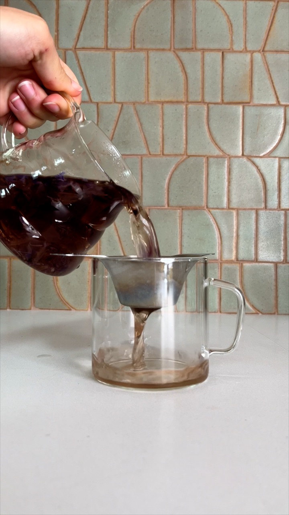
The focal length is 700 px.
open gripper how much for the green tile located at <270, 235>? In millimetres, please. 29 millimetres.
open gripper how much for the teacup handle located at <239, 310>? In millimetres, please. 32 millimetres.
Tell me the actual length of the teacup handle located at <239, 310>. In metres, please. 0.049 metres.
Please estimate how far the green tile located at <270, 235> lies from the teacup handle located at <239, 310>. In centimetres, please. 29.3 centimetres.
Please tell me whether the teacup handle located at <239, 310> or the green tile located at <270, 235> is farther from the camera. The green tile.
